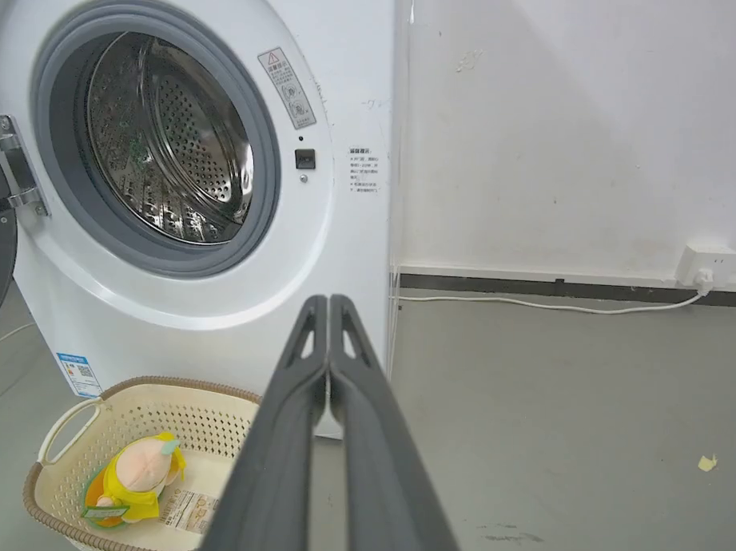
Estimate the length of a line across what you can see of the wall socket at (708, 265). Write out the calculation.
Physical size ≈ 12.2 cm
Opposite edges: (678, 264), (735, 267)
Size in pixels = √((735 - 678)² + (267 - 264)²) = 57 px
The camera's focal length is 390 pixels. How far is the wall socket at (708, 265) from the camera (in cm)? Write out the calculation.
Distance from the camera = focal length · physical size / size in pixels = 390 · 12.2 / 57 = 83.5 cm
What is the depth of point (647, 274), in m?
0.941
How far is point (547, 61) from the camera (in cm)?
76.6
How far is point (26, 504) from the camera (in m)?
0.457
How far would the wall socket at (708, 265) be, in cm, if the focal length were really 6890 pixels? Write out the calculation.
Distance from the camera = focal length · physical size / size in pixels = 6890 · 12.2 / 57 = 1474.7 cm
